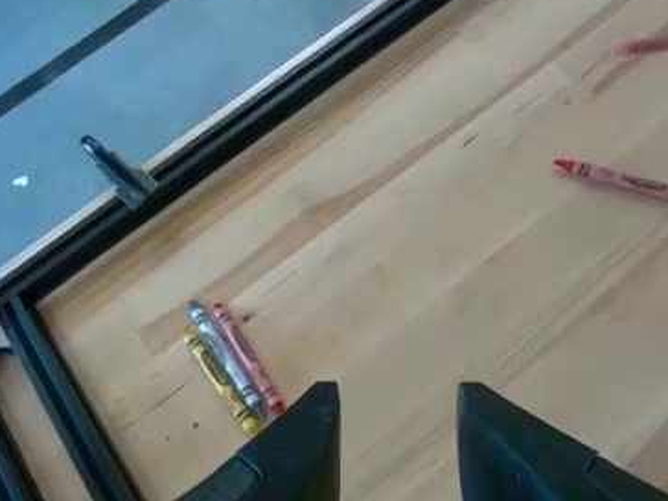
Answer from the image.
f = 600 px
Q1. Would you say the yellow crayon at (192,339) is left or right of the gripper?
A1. left

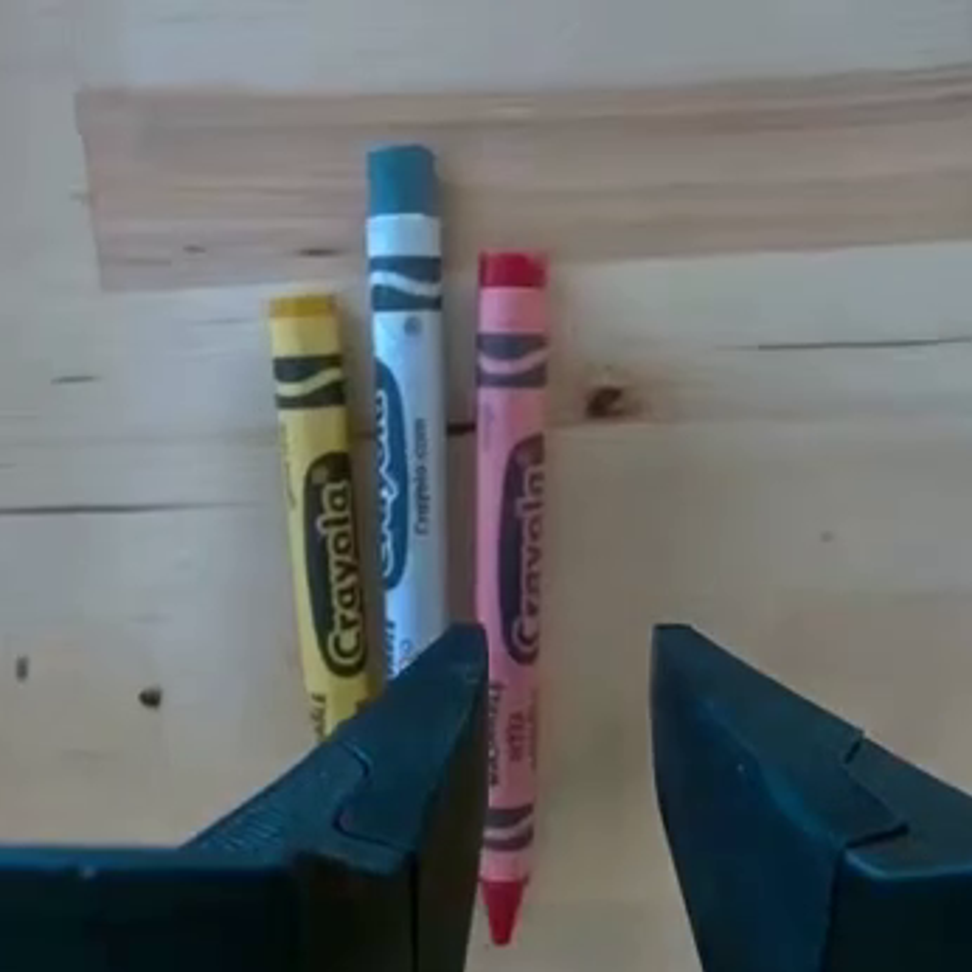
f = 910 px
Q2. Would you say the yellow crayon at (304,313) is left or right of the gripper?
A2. left

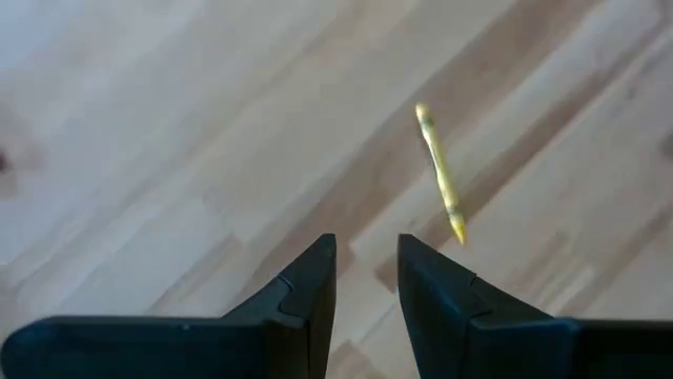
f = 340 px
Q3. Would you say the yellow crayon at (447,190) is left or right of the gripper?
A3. right

